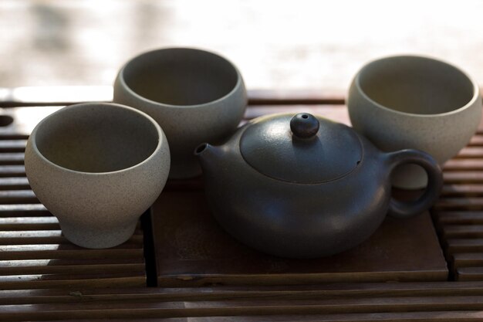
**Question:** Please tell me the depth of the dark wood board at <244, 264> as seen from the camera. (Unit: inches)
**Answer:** Roughly 24.3 in

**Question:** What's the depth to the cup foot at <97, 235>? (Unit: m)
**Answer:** Roughly 0.615 m

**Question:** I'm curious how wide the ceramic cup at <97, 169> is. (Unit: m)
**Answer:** Roughly 0.076 m

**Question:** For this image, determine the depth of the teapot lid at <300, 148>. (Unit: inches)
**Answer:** Roughly 24.0 in

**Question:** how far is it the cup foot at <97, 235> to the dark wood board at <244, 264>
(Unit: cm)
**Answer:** Roughly 8.0 cm

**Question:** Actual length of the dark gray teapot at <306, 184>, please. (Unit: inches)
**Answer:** Roughly 4.9 in

